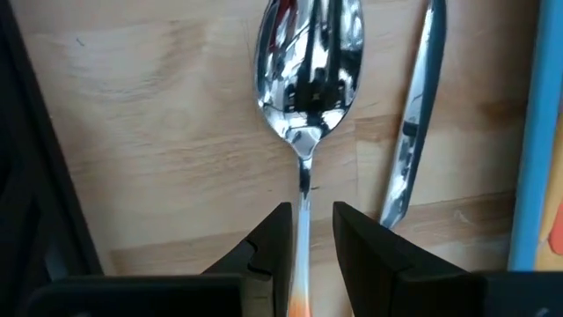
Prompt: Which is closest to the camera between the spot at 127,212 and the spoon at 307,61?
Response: the spoon at 307,61

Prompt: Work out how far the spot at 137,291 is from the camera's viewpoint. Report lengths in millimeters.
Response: The depth is 36 mm.

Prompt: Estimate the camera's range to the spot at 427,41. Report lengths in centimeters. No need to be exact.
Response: Approximately 12 cm.

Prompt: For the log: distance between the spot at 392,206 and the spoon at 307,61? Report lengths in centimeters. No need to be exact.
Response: ~8 cm

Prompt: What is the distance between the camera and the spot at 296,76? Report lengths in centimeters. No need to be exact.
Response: I'd estimate 11 cm.

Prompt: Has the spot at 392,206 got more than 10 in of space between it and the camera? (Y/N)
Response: N.

